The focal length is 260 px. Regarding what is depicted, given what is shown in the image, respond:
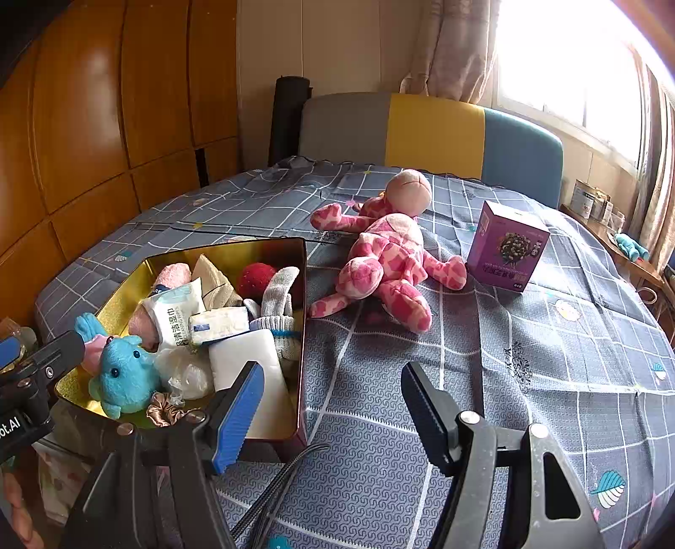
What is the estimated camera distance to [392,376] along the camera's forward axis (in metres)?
0.233

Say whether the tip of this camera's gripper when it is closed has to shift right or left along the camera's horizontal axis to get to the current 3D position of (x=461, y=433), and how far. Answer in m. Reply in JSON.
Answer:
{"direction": "right", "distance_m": 0.040}

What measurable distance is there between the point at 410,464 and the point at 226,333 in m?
0.184

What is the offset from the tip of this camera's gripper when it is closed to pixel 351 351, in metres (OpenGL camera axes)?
(0.018, -0.021, -0.128)

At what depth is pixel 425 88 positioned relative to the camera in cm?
79.7

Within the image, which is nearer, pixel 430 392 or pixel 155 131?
pixel 430 392

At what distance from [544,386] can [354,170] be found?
0.787 meters

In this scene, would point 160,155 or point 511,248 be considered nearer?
point 511,248

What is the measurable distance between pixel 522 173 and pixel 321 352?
1007 millimetres

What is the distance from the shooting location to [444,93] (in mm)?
773

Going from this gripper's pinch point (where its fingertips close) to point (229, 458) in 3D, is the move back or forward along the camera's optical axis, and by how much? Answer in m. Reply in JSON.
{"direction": "back", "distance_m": 0.063}

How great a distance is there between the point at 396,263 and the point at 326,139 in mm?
892

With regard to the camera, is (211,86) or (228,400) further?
(211,86)

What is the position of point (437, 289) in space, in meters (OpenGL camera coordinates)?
(0.149, 0.008, -0.344)

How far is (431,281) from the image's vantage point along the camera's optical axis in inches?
14.10

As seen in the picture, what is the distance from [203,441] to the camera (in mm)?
64

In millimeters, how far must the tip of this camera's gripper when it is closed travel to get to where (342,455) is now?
98

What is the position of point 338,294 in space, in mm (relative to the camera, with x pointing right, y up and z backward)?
(7, 1, -301)

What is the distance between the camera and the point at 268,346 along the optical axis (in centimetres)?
20.1

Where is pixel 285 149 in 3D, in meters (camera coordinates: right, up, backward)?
(-0.214, 0.676, -1.057)

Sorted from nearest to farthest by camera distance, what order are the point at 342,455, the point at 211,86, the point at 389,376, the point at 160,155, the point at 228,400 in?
the point at 228,400 < the point at 342,455 < the point at 389,376 < the point at 160,155 < the point at 211,86

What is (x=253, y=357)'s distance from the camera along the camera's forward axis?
197 millimetres

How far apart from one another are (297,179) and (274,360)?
725mm

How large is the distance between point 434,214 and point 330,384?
526mm

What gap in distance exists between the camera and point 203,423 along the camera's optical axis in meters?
0.068

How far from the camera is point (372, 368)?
0.240 m

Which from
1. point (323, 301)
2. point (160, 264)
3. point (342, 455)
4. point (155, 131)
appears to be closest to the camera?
point (342, 455)
